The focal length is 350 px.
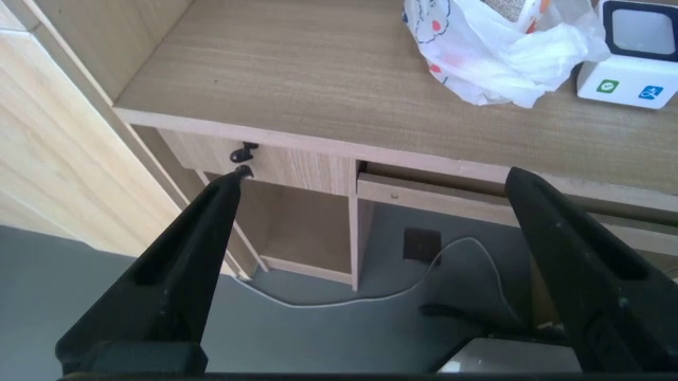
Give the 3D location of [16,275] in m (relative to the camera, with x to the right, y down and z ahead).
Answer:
(-0.978, 0.243, 1.055)

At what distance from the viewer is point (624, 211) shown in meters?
0.415

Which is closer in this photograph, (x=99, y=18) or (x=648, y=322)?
(x=648, y=322)

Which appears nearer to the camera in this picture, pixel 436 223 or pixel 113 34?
pixel 113 34

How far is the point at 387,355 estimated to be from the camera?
88.4 cm

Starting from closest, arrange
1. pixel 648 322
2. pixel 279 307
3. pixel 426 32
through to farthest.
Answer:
pixel 648 322, pixel 426 32, pixel 279 307

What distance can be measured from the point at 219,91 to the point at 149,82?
0.330 ft

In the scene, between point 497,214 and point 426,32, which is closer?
point 426,32

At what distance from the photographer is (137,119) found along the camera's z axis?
43.9 cm

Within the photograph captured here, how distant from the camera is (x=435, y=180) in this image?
475mm

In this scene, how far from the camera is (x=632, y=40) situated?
378mm

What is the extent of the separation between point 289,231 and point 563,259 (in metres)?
0.895

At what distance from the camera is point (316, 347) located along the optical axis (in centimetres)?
90.0

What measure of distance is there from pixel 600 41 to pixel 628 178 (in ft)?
0.475

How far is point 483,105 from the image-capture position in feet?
1.324

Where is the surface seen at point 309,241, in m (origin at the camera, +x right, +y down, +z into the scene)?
(-0.071, 0.124, 0.945)

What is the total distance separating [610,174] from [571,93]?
11.5 cm

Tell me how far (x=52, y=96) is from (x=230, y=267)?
1.902ft

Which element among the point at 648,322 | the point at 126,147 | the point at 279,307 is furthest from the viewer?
the point at 279,307

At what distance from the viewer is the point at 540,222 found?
0.103 meters

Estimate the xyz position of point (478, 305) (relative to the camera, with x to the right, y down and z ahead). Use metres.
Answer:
(0.389, 0.298, 0.940)

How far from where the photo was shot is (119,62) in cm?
43.3

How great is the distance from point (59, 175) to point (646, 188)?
2.739 feet
